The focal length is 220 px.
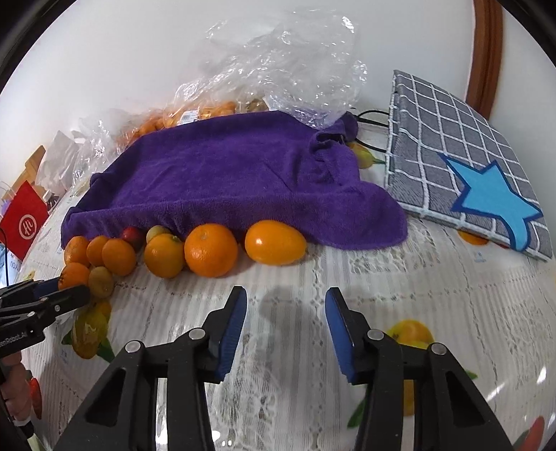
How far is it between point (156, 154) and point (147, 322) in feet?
0.923

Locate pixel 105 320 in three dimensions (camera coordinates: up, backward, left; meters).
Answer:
(-0.077, -0.131, 0.147)

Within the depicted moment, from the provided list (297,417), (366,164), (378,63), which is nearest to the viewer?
(297,417)

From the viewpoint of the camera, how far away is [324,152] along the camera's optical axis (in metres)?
0.215

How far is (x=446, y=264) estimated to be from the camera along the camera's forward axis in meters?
0.134

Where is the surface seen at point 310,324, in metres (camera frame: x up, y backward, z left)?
(-0.060, -0.124, -0.020)

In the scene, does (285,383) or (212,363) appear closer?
(212,363)

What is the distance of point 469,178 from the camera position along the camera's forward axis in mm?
176

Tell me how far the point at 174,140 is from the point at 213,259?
10.60 inches

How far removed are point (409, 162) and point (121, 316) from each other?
1.024 ft

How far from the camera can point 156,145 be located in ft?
1.034

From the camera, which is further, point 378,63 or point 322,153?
point 378,63

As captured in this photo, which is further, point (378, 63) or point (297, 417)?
point (378, 63)

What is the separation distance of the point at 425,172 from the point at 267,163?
0.172 meters

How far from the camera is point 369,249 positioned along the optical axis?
153 millimetres

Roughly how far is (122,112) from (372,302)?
56.0cm

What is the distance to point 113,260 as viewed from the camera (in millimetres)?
148

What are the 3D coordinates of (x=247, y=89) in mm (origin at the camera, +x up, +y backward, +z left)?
(255, -354, 58)

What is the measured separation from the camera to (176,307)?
13.9 cm

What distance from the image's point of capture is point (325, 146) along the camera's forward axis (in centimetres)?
21.5

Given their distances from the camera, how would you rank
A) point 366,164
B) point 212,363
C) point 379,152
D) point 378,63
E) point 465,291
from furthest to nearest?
point 378,63
point 379,152
point 366,164
point 465,291
point 212,363

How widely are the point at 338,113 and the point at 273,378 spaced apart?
266 mm

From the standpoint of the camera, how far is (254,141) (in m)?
0.293
